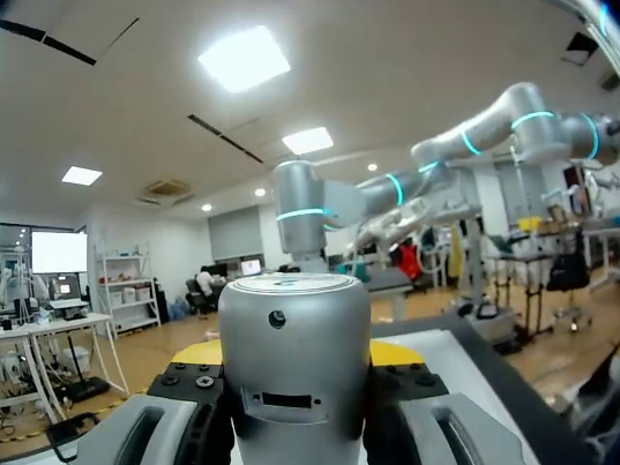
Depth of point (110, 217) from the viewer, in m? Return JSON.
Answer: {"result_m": 3.68}
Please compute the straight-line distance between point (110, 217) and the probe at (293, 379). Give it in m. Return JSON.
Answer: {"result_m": 5.38}
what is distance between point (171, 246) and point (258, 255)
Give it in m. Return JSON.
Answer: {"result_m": 2.06}
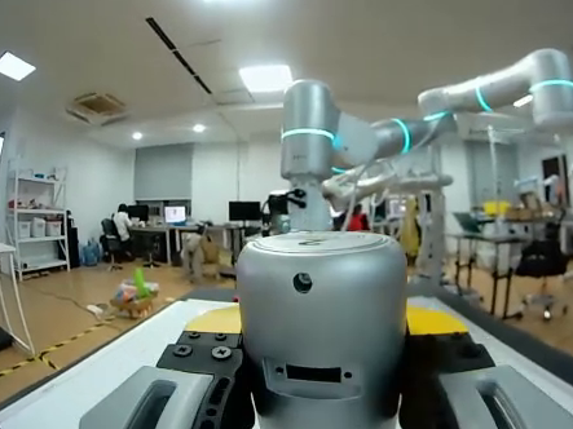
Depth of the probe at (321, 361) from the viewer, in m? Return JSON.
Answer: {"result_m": 0.07}
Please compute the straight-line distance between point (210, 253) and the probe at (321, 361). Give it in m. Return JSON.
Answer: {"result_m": 3.76}
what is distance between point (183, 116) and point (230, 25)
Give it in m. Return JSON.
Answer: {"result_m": 2.43}
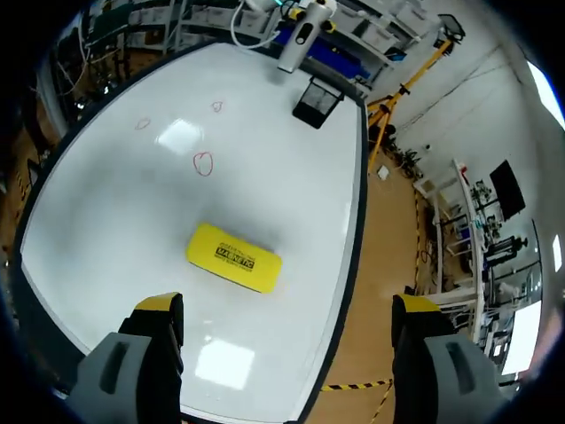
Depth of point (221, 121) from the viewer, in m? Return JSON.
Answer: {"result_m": 0.30}
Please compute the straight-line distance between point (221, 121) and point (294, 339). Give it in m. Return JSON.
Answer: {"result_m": 0.37}
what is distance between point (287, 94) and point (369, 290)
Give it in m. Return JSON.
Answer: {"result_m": 1.37}
